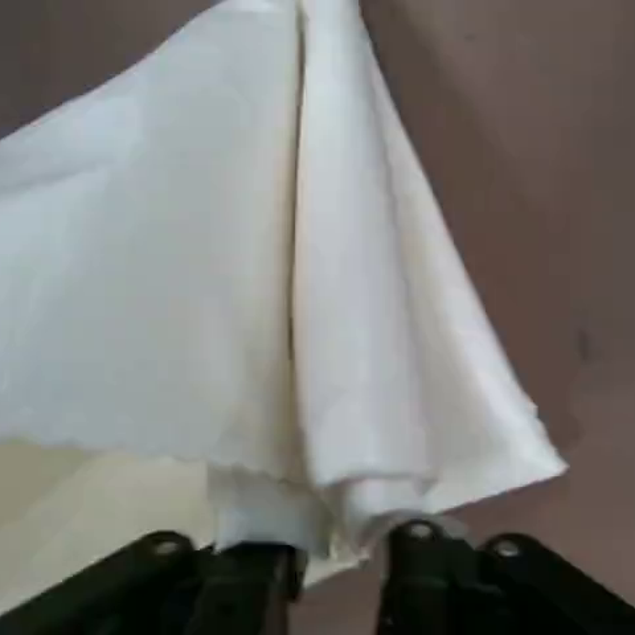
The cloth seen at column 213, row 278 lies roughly 3.0 in from the fingertips.
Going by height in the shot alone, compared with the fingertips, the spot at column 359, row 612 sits lower.
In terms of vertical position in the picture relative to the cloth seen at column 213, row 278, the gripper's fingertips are further down.
